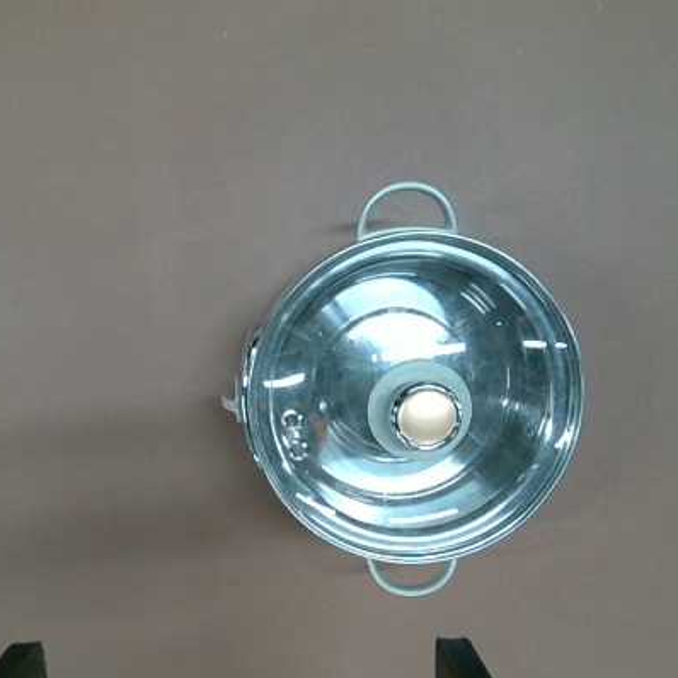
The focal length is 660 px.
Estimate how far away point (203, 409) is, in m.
0.615
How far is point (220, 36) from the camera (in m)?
0.560
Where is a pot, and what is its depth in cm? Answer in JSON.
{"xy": [407, 401], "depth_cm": 42.7}
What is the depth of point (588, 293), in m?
0.588
